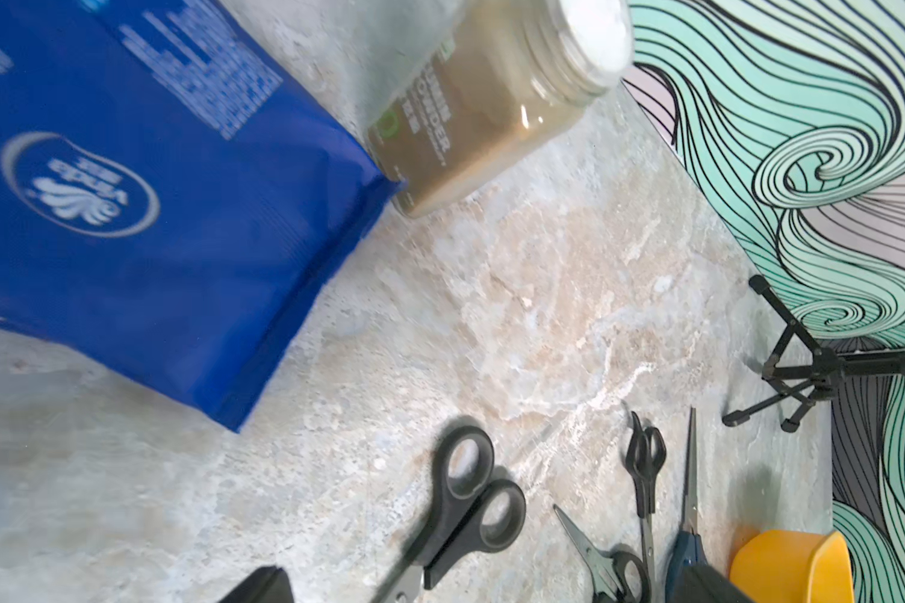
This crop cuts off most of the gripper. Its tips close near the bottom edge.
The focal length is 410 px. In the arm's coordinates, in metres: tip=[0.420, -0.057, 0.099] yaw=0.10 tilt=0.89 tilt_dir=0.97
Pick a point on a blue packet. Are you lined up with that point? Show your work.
Blue packet: pixel (100, 176)
Spot straight below the gripper: (344, 519)
Error right in the picture ≈ -0.081 m
Error up in the picture ≈ 0.094 m
Picture right, in the arm's axes = (cos(yaw), sin(yaw)) = (cos(0.10), sin(0.10)) = (0.995, 0.100)
Picture up, in the arm's axes = (-sin(yaw), cos(yaw)) = (-0.100, 0.995)
Move = error right × picture right + error up × picture up = -0.081 × (0.995, 0.100) + 0.094 × (-0.100, 0.995) = (-0.090, 0.085) m
New position = tip + move = (0.420, -0.057) + (-0.090, 0.085) = (0.330, 0.028) m
Length of the move = √((-0.090)² + 0.085²) = 0.124 m
Lined up (within 0.02 m)? 0.124 ≥ 0.02, so no
